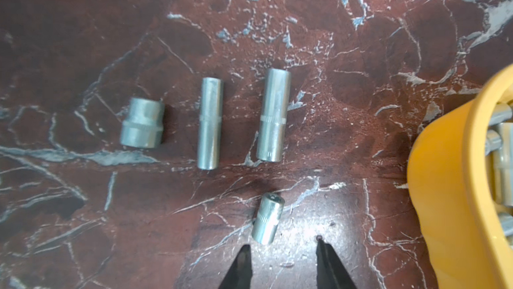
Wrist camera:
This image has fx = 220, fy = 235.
What planar move lines the claw up with the slim long socket at (209,124), no forward motion?
Options: left 4.1 cm / up 3.5 cm | left 4.1 cm / down 3.5 cm | right 4.1 cm / up 3.5 cm | right 4.1 cm / down 3.5 cm
Answer:
left 4.1 cm / up 3.5 cm
Is my end effector aligned on the small socket at (268,220) inside 4 cm?
Options: Yes | No
Answer:
Yes
Starting from the current fingertip position, how should the arm move in the gripper frame to reach the short wide socket at (142,127)?
Options: right 7.2 cm / up 3.7 cm / forward 3.7 cm | left 7.2 cm / down 3.7 cm / forward 3.7 cm | right 7.2 cm / down 3.7 cm / forward 3.7 cm | left 7.2 cm / up 3.7 cm / forward 3.7 cm
Answer:
left 7.2 cm / up 3.7 cm / forward 3.7 cm
Please state the horizontal and vertical adjustment that aligns the gripper's axis with the thicker long socket at (273,115).
Options: left 0.7 cm / up 3.8 cm | left 0.7 cm / down 3.8 cm
Answer:
left 0.7 cm / up 3.8 cm
What's the range from the camera to the slim long socket at (209,124)?
Options: 26.5 cm | 5.5 cm | 12.1 cm
Answer:
12.1 cm
remaining gripper advance to the thicker long socket at (273,115)?
Options: 16.6 cm | 5.0 cm | 11.1 cm | 7.5 cm
Answer:
5.0 cm
Distance the end effector must still advance to come level with the small socket at (268,220)?
Options: 2.9 cm | 1.6 cm | 0.5 cm | 0.9 cm
Answer:
2.9 cm
